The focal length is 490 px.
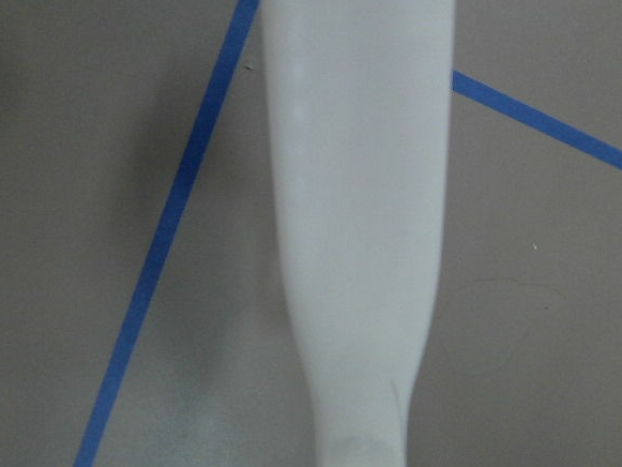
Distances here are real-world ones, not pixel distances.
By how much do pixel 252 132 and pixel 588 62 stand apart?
7.68 inches

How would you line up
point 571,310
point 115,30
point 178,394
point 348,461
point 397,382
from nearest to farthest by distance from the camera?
point 348,461
point 397,382
point 115,30
point 178,394
point 571,310

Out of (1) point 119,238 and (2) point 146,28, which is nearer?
(2) point 146,28

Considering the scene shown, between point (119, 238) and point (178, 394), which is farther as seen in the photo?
point (178, 394)

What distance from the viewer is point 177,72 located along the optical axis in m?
0.252

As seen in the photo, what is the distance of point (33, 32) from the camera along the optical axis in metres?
0.239

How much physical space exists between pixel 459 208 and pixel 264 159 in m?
0.117

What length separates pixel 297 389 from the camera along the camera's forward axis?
302 millimetres

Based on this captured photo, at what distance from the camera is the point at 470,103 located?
27.7 centimetres

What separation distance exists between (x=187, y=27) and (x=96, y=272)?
5.39 inches

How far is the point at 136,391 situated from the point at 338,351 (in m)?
0.164

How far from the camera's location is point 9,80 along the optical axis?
0.792 ft

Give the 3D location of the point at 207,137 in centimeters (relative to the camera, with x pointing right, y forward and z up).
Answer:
(-5.5, 26.1, 5.0)

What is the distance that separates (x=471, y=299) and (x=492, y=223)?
49mm

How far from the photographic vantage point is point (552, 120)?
11.27 inches

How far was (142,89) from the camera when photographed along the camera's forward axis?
0.251m

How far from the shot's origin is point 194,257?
0.274m

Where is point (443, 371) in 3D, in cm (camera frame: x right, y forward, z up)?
(8.5, 31.6, -8.8)

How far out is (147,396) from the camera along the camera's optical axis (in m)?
0.288

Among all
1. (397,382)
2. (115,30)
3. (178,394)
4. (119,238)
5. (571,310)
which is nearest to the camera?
(397,382)

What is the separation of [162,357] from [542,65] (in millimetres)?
271

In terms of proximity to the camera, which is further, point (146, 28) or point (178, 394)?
point (178, 394)

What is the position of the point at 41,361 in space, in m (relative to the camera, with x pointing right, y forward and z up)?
(-0.150, 0.274, -0.071)
